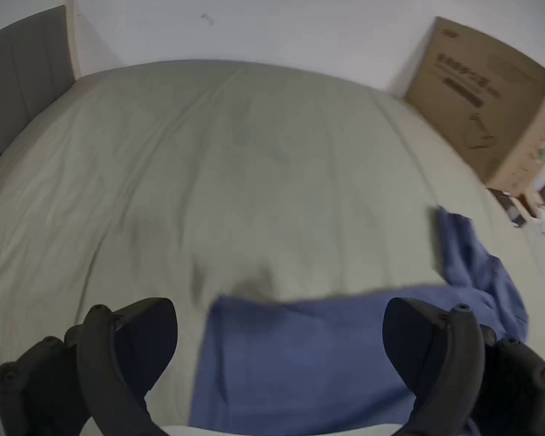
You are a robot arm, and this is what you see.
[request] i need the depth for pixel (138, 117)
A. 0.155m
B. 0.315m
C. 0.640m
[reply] B
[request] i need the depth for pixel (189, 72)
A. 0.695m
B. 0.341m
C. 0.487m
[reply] C
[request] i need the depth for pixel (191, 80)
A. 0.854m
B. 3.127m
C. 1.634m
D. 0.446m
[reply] D
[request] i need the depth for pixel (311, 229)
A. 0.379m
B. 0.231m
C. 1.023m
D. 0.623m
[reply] B
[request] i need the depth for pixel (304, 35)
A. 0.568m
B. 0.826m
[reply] A
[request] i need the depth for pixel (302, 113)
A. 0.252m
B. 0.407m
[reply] B
